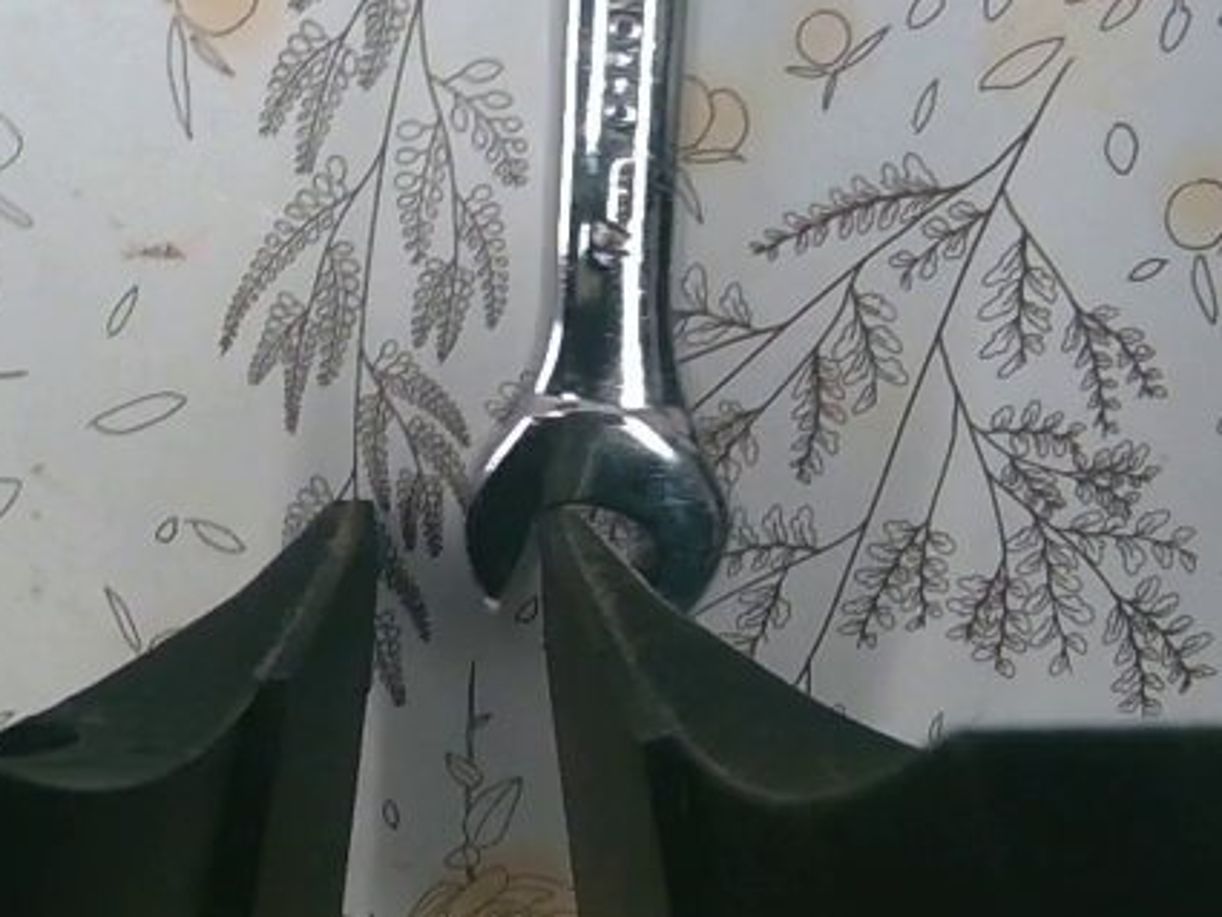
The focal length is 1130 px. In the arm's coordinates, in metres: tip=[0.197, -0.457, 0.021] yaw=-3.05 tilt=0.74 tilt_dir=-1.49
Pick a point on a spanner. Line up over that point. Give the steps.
Spanner: pixel (599, 435)
Spot straight below the gripper: (455, 527)
Offset right in the image ≈ 0.018 m
Offset up in the image ≈ 0.013 m
Image right, in the arm's axes = (cos(yaw), sin(yaw)) = (cos(-3.05), sin(-3.05)) = (-0.996, -0.091)
Image up, in the arm's axes = (-sin(yaw), cos(yaw)) = (0.091, -0.996)
Move = offset right × image right + offset up × image up = 0.018 × (-0.996, -0.091) + 0.013 × (0.091, -0.996) = (-0.017, -0.015) m
Goal = tip + move = (0.197, -0.457) + (-0.017, -0.015) = (0.180, -0.472) m
Distance to move = √((-0.017)² + (-0.015)²) = 0.023 m
Already lined up (within 0.02 m)? 0.023 ≥ 0.02, so no
